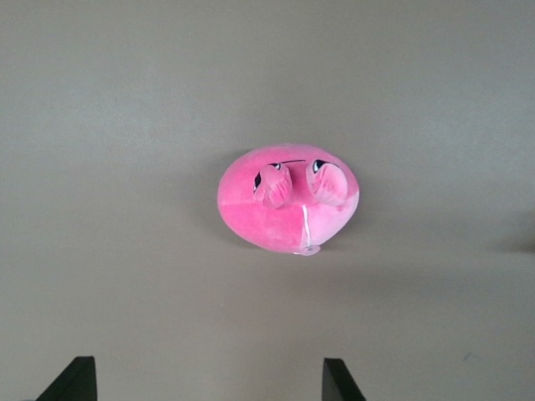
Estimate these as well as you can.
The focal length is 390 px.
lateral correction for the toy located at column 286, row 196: right
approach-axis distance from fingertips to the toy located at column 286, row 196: 28.5 cm
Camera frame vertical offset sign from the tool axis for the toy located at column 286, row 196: up
